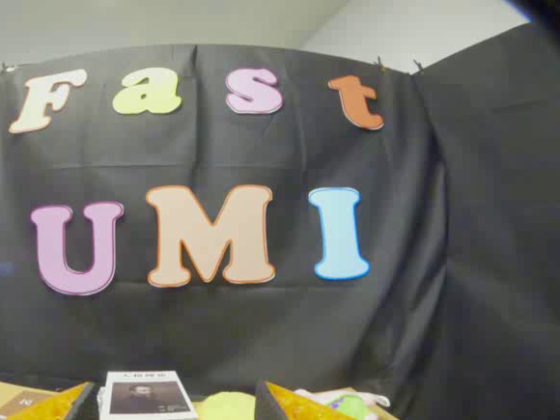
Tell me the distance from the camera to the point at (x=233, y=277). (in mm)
868

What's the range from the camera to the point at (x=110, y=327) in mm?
753

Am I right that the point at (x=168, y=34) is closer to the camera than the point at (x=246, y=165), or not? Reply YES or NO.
NO.

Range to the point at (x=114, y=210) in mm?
858

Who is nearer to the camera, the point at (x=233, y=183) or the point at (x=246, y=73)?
point at (x=233, y=183)

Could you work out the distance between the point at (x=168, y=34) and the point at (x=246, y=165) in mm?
1037

